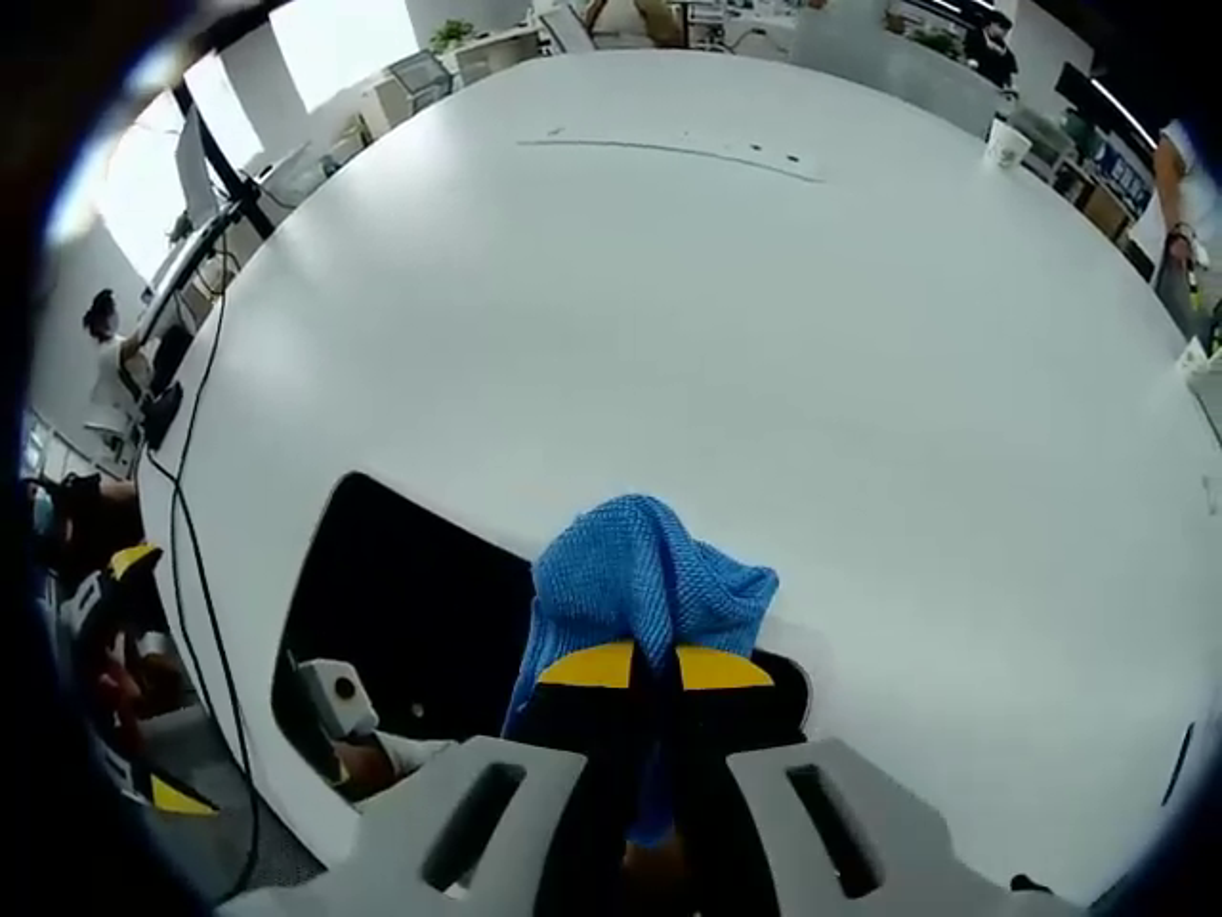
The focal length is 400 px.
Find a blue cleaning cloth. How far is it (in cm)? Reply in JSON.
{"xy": [625, 574], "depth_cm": 10.3}
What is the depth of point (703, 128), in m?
0.268
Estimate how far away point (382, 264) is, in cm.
22.8
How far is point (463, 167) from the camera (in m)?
0.278
